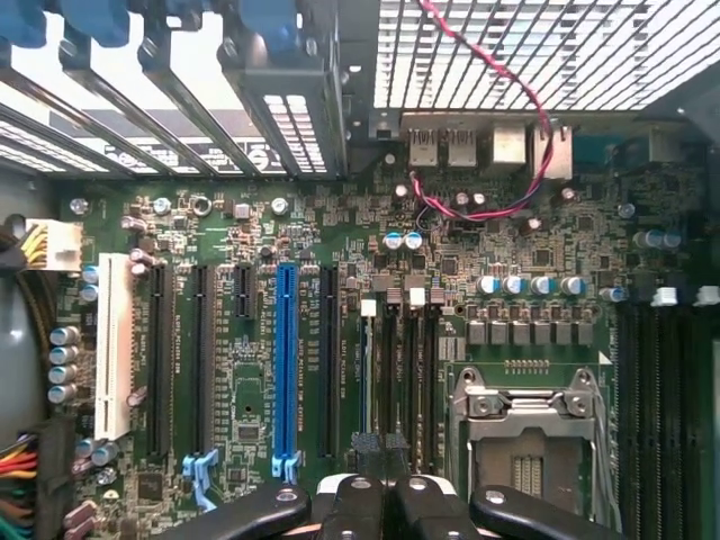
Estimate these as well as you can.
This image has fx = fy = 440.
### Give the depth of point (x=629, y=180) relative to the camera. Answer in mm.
219

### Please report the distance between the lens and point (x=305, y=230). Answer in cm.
21.9

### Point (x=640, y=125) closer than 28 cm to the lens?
yes

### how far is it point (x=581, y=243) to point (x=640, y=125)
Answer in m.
0.058

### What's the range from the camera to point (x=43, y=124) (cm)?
15.0

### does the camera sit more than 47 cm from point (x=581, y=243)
no

